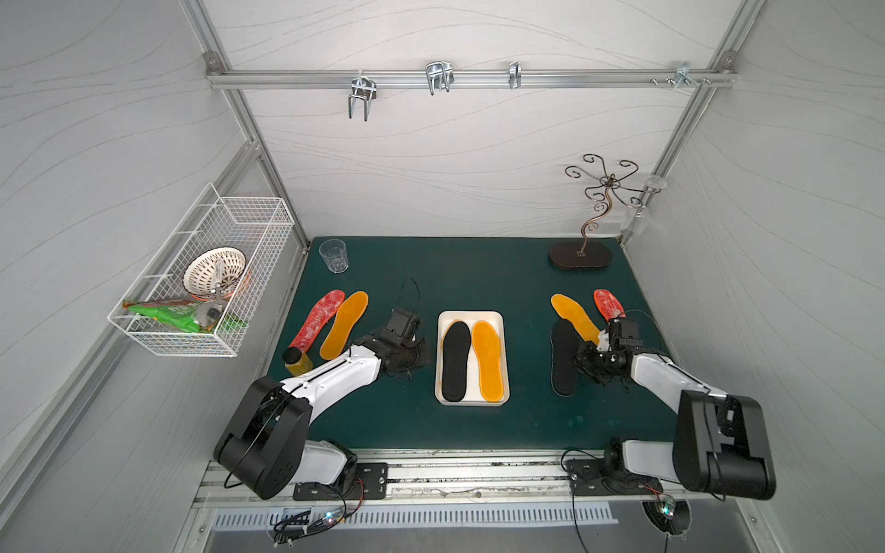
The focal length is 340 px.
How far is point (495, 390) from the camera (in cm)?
88.1
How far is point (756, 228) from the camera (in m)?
0.742
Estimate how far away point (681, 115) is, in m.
0.925
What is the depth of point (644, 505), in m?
0.730
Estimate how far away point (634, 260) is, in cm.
125.5
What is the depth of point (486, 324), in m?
1.012
